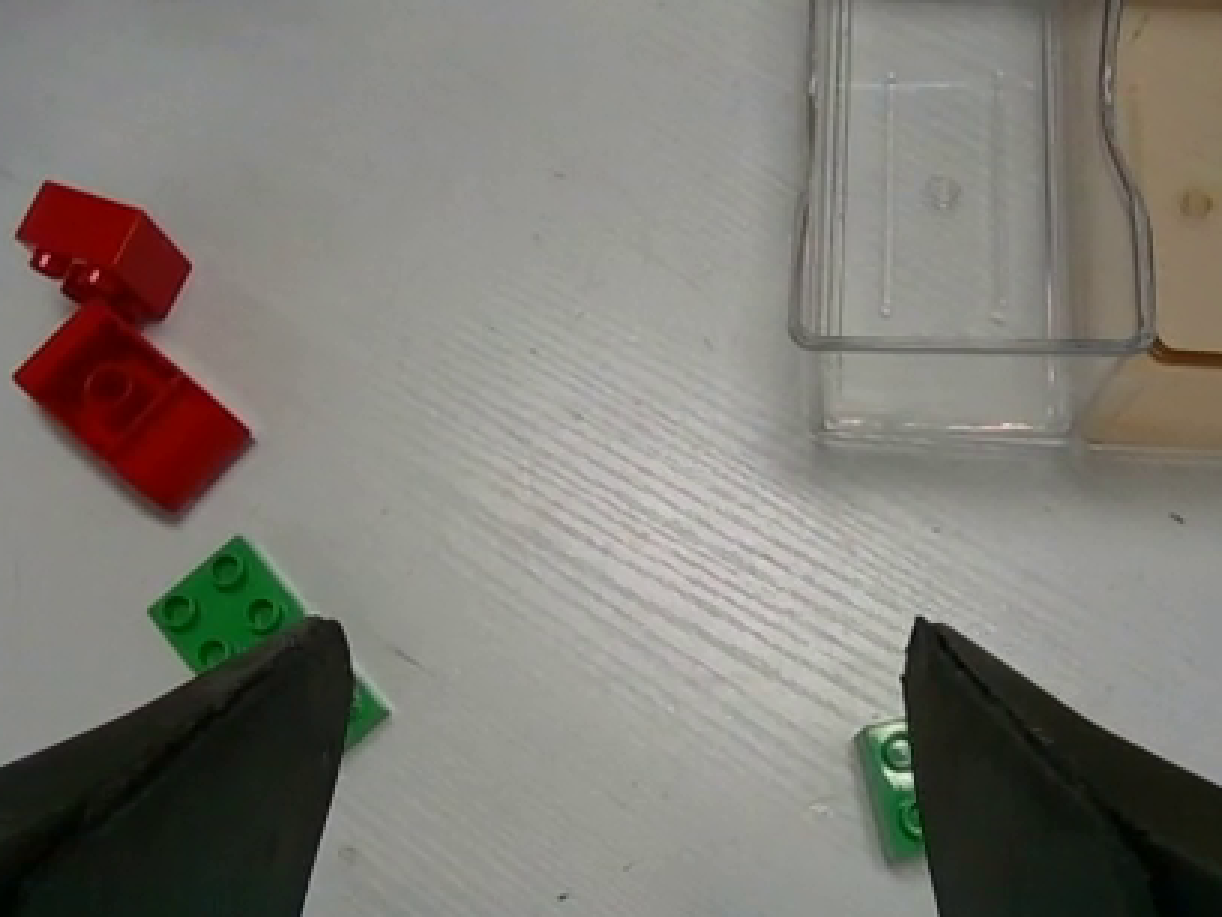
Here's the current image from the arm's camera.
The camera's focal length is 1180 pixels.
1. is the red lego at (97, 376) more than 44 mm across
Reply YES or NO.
NO
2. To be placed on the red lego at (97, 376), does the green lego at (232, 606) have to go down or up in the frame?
up
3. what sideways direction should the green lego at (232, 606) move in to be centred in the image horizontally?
right
